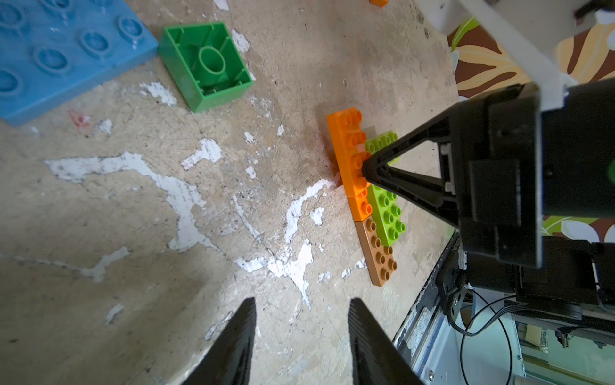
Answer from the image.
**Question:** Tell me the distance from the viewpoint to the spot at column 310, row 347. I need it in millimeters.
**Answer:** 158 millimeters

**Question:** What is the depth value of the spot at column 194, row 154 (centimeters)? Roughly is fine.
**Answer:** 12 centimeters

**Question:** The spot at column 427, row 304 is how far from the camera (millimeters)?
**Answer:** 288 millimeters

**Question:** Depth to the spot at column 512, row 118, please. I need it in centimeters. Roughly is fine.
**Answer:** 8 centimeters

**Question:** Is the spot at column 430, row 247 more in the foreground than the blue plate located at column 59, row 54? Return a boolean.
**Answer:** False

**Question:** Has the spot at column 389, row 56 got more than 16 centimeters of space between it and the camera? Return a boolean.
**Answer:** True

